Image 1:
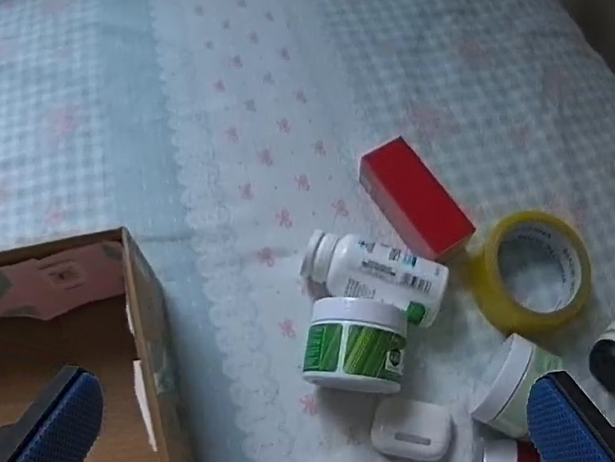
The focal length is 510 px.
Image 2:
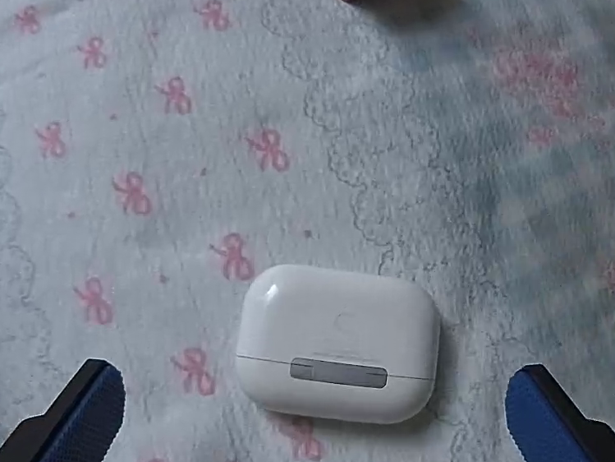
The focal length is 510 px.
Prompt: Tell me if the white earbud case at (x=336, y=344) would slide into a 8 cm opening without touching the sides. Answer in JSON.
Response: {"result": true}

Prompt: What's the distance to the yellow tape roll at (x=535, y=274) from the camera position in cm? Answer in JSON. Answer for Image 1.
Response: {"result_cm": 39.7}

